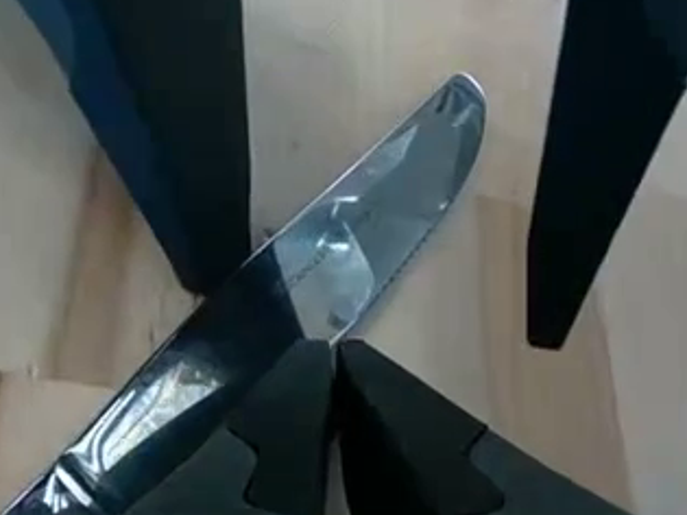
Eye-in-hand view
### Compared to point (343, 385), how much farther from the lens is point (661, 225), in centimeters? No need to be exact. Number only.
5

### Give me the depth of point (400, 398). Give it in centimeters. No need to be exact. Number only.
8

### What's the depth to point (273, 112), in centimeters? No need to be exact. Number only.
11

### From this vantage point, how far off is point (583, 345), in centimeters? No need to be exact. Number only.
12

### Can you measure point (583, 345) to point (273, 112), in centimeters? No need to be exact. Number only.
6

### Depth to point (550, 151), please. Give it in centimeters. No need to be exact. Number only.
8

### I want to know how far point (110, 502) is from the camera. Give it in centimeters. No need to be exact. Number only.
8

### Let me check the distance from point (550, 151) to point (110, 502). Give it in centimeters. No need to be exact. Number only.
7

